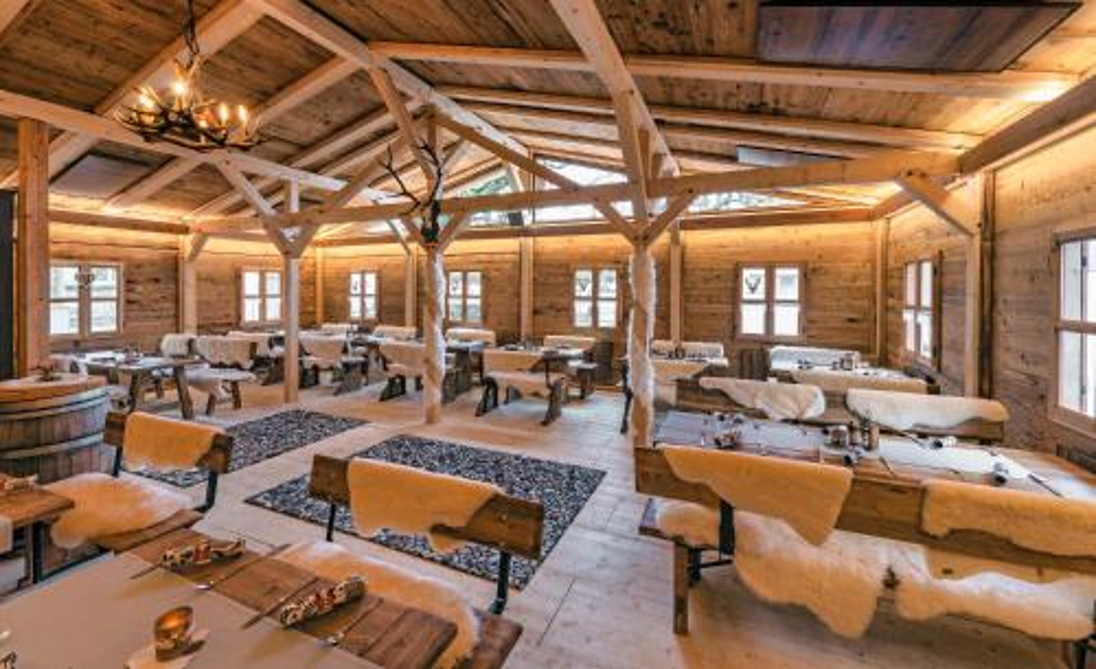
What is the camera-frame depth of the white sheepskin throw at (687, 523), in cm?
231.2
